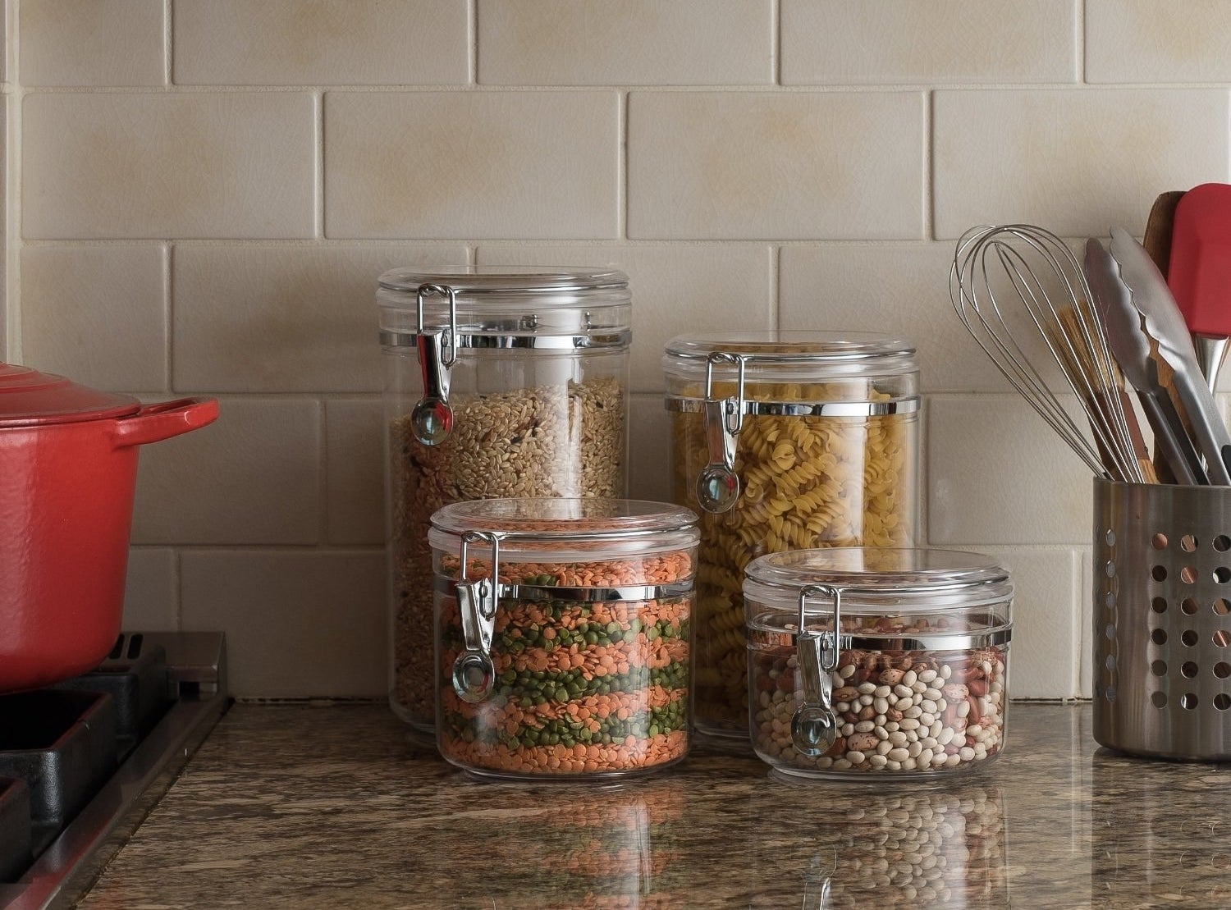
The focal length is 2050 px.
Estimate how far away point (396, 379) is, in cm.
110.6
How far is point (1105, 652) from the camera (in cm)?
106.8
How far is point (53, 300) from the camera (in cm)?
118.3
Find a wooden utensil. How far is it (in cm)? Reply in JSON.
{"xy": [1161, 228], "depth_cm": 113.4}
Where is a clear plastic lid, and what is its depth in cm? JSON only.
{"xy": [568, 528], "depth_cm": 99.9}
